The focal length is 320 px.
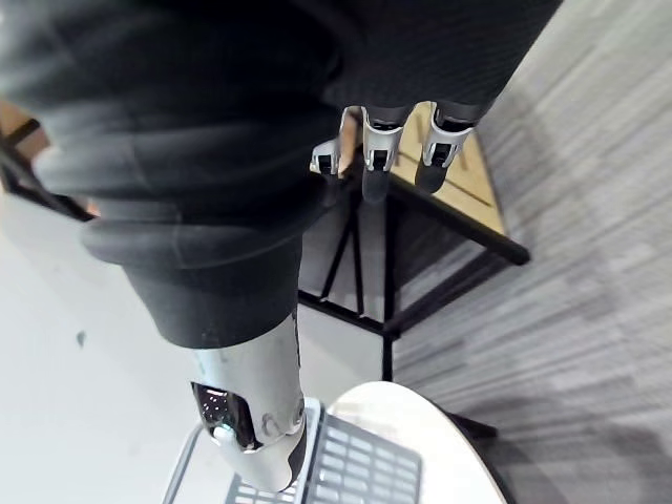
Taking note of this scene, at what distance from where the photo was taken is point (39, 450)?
70.6 centimetres

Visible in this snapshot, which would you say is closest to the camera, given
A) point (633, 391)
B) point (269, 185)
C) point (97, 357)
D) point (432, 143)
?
point (269, 185)

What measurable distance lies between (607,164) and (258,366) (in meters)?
1.096

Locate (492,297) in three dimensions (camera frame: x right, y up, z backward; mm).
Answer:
(521, -109, -1004)

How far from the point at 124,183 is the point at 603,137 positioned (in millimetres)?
1192

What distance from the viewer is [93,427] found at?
0.773 metres

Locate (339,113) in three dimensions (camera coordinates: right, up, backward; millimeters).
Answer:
(2, 30, -64)

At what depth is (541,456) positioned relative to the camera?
68.8 centimetres

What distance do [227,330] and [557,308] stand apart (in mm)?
941

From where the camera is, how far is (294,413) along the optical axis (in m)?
0.125

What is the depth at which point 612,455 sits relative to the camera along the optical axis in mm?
572

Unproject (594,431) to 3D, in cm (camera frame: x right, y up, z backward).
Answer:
(52.4, -33.1, -61.7)

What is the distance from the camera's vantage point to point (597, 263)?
2.458 ft

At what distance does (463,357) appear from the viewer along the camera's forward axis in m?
1.010

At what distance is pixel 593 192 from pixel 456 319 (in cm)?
53.8

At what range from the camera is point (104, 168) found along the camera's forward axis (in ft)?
0.168

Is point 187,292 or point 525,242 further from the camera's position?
point 525,242

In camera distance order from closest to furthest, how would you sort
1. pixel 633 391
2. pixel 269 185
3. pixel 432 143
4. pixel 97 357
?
pixel 269 185 < pixel 432 143 < pixel 633 391 < pixel 97 357

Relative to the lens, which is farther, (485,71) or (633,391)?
(633,391)

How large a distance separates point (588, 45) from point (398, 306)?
1159 mm

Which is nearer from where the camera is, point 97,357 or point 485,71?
point 485,71

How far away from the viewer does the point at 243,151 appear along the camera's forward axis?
5.2 centimetres

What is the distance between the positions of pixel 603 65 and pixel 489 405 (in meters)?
1.089
